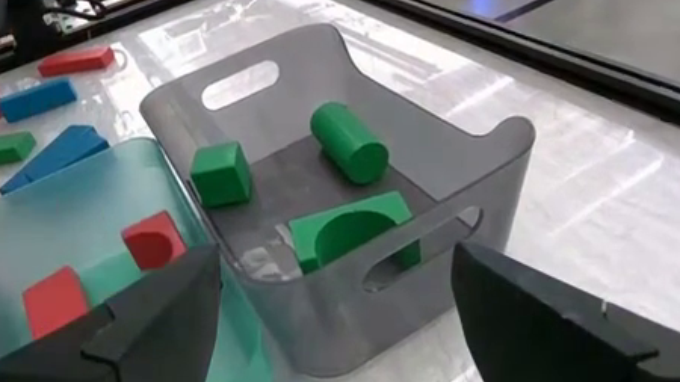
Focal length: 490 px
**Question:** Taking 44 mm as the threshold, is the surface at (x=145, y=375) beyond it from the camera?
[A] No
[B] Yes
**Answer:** B

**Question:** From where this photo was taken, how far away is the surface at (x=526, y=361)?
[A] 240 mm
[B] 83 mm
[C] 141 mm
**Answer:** B

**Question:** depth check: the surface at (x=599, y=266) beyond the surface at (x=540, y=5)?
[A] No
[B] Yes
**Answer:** A

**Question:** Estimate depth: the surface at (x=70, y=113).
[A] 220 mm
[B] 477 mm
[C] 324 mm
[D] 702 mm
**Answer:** B

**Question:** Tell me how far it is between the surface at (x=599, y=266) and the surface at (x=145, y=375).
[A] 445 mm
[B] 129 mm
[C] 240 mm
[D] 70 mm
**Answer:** C

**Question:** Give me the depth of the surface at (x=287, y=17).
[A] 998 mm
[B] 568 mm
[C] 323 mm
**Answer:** B

